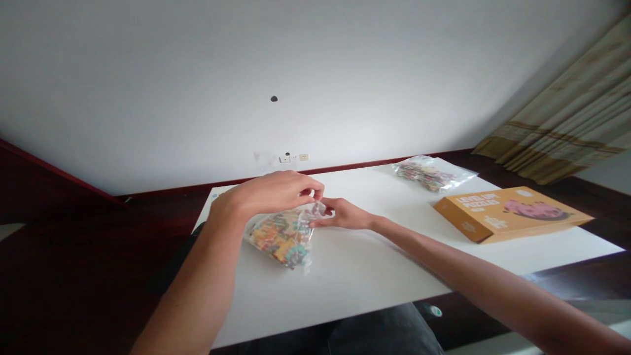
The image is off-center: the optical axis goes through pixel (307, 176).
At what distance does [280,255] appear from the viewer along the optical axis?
12.13 inches

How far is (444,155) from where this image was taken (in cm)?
194.2

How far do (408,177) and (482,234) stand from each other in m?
0.260

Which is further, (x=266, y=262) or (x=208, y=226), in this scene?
(x=266, y=262)

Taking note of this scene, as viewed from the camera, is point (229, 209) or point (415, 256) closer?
point (229, 209)

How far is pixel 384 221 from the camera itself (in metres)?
0.305

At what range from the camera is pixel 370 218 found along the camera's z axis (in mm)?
309

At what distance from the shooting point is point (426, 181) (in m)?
0.487

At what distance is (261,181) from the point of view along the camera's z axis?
0.197 metres

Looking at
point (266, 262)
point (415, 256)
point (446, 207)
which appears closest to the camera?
point (415, 256)

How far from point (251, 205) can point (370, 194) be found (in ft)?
1.410

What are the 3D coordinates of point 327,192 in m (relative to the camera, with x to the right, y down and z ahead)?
(0.070, 0.075, 0.540)

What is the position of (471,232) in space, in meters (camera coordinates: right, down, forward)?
(0.356, 0.159, 0.330)

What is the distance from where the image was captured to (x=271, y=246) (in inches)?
12.61

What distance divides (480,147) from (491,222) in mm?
2096

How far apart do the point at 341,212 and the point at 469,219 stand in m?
0.279

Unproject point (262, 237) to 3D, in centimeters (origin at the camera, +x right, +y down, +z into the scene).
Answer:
(-9.9, 17.7, 33.7)

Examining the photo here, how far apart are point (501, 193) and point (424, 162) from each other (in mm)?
239

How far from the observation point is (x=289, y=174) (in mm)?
220

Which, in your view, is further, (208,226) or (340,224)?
(340,224)

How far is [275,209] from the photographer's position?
0.193 metres

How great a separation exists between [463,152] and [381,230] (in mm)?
2390

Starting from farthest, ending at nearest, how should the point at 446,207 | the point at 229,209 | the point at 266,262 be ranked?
1. the point at 446,207
2. the point at 266,262
3. the point at 229,209
